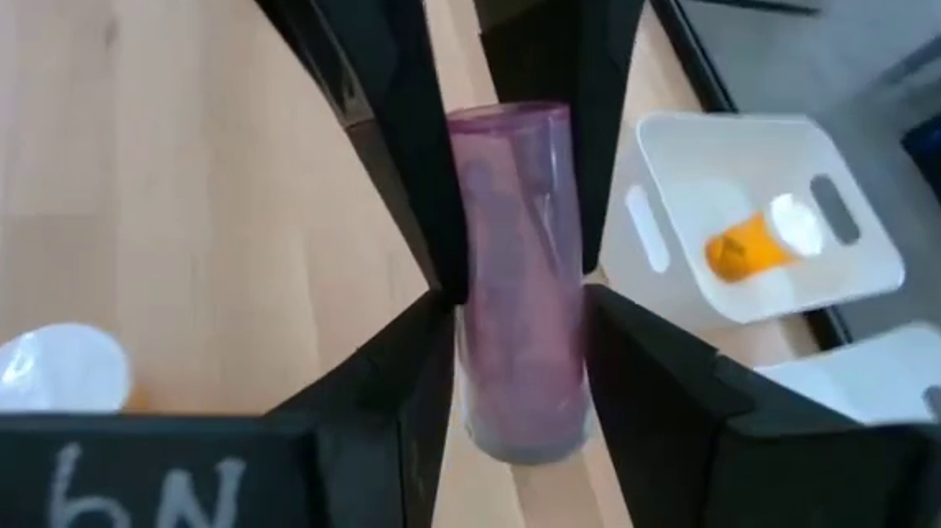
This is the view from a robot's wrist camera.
how much the gripper must go left-right, up-down and front-back for touching the pink bottle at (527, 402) (cm)?

Right 0.1 centimetres; down 0.6 centimetres; back 2.0 centimetres.

Estimate how far the white cap at (60, 369) sits to the left or right of the gripper tips. Measure in cm.

Left 15.6 centimetres.

How far must I push the gripper forward so the fingertips line up with the white cap at (60, 369) (cm)?

6.2 centimetres.

